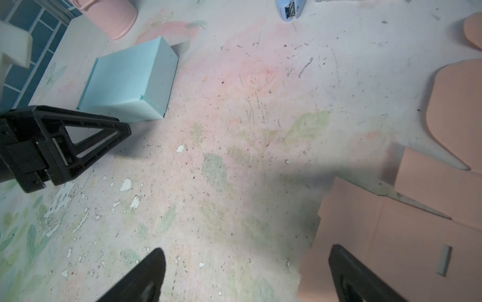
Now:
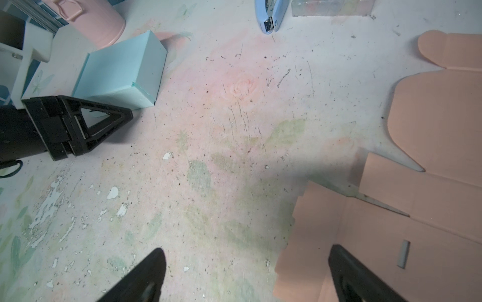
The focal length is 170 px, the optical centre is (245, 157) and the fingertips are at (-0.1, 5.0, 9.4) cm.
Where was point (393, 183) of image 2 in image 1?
[433, 182]
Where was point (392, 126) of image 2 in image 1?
[431, 120]
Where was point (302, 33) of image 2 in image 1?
[326, 19]
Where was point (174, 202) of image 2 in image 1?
[188, 196]
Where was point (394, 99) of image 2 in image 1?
[434, 89]
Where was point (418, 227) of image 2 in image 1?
[461, 231]
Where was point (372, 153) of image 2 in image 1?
[408, 148]
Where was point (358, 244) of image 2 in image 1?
[391, 247]
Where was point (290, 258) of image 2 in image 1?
[313, 259]
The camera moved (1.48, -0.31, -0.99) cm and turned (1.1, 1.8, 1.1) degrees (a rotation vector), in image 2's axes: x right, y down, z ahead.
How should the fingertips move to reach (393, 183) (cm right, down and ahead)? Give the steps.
Same point in image 1: (433, 182)
Lens distortion: small
Corrected for the turn = (433, 182) rotated by (-1.1, -1.8, -1.1) degrees = (422, 181)
Parallax in x = 422 - 393 = 29 px
Pixels from centre = 422 - 245 = 177 px
Depth = (focal length × move right - pixels from centre × move ahead) / parallax = (170 × 1.48 - 177 × (-0.99)) / 29 = (251.6 - (-175.23)) / 29 = 426.83 / 29 = 14.7 cm
Right of the camera ≈ 12.8 cm
Down from the camera ≈ 2.0 cm
From the fingertips = (right, down, depth) - fingertips = (12.8, 2.0, 14.7) - (-0.1, 5.0, 9.4) = (12.9, -3.0, 5.3) cm
Is that point where the fingertips would close? no
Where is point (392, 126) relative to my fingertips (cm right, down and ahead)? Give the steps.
Same point in image 1: (431, 120)
Lens distortion: small
Corrected for the turn = (431, 120) rotated by (-1.1, -1.8, -1.1) degrees = (418, 121)
Parallax in x = 418 - 392 = 26 px
Pixels from centre = 418 - 245 = 173 px
Depth = (focal length × move right - pixels from centre × move ahead) / parallax = (170 × 1.48 - 173 × (-0.99)) / 26 = (251.6 - (-171.27)) / 26 = 422.87 / 26 = 16.3 cm
Right of the camera ≈ 14.1 cm
Down from the camera ≈ -2.8 cm
From the fingertips = (right, down, depth) - fingertips = (14.1, -2.8, 16.3) - (-0.1, 5.0, 9.4) = (14.2, -7.8, 6.9) cm
Is that point where the fingertips would close? no
